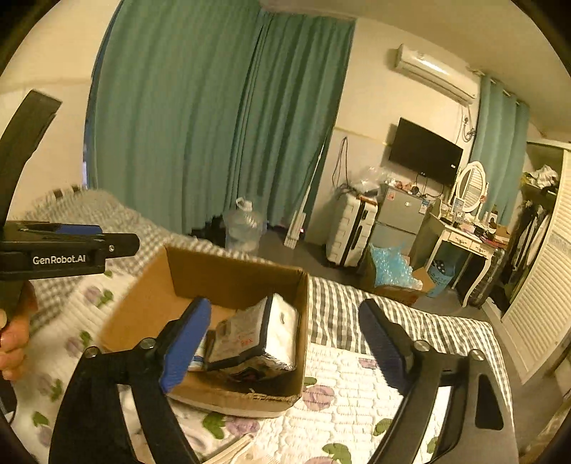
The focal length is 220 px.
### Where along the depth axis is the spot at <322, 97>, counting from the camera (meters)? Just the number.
1.729

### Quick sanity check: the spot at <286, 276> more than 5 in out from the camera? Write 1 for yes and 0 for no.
1

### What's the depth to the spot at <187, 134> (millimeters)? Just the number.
1307

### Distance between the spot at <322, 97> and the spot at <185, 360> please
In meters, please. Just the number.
2.183

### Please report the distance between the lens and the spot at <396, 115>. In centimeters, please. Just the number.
158.8

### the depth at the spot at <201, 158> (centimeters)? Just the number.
157.4

